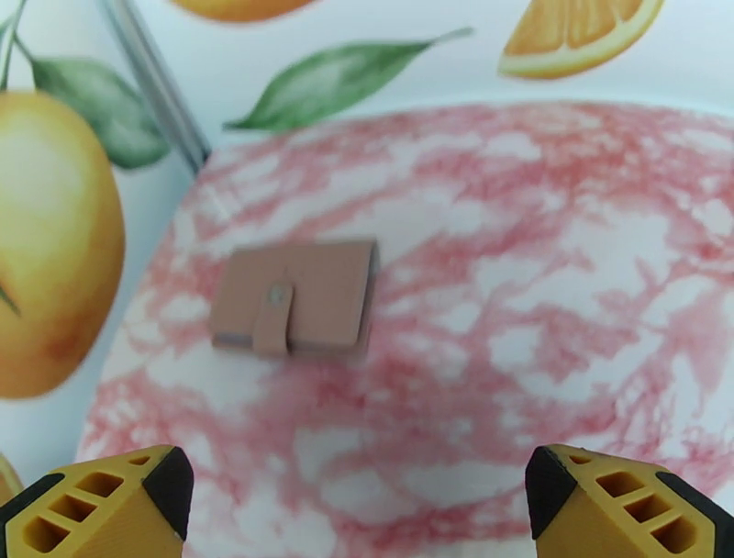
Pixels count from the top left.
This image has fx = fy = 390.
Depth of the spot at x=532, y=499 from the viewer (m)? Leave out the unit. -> 0.086
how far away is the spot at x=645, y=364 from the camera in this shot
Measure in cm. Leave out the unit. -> 15.9
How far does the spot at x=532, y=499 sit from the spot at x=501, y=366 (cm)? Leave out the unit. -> 10.5
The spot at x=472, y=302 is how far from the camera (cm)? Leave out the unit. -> 21.4
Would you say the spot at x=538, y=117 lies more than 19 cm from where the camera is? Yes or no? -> yes
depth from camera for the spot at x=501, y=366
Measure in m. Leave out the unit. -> 0.186
